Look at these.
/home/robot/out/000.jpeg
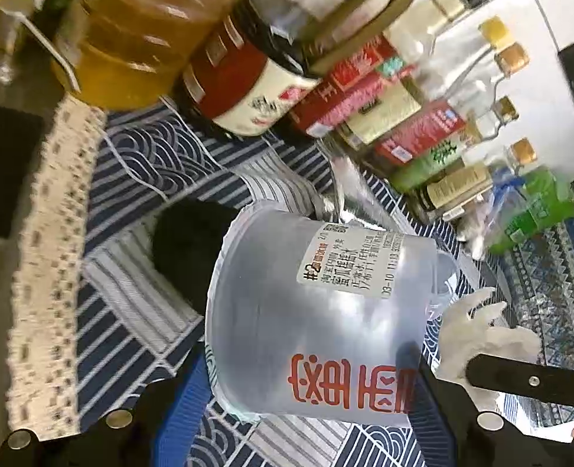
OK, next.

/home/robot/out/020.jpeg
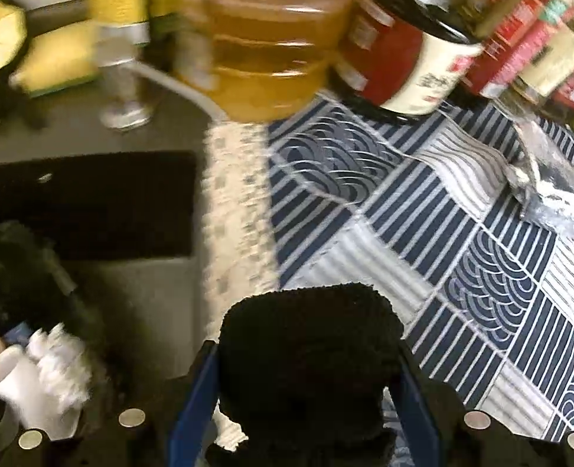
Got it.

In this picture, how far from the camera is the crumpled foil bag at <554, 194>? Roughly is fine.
roughly 22 centimetres
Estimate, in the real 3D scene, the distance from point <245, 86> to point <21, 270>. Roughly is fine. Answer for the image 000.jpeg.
roughly 20 centimetres
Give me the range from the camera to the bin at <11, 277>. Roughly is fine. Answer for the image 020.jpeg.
roughly 28 centimetres
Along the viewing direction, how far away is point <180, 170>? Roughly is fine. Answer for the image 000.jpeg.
roughly 27 centimetres
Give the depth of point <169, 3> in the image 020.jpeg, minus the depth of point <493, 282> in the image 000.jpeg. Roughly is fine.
-46 centimetres
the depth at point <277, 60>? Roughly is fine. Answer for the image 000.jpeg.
roughly 24 centimetres
